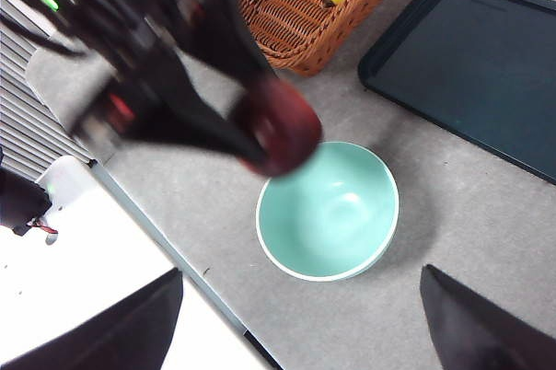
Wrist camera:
Q1. Please estimate the fingertips' distance from the basket seen at (295, 17).
A1. 449mm

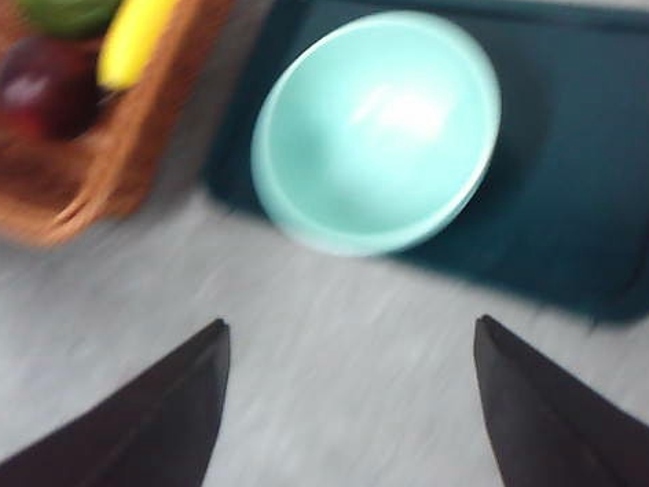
Q2. Please estimate the fingertips' distance from the plum seen at (43, 81).
A2. 347mm

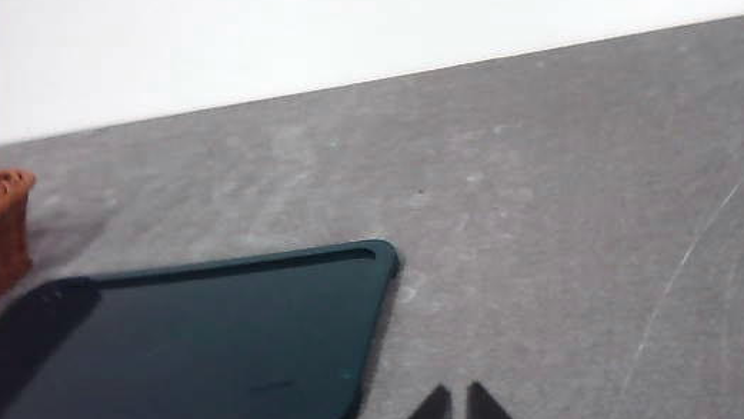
Q3. Please estimate the fingertips' distance from the flat dark tray seen at (186, 353).
A3. 275mm

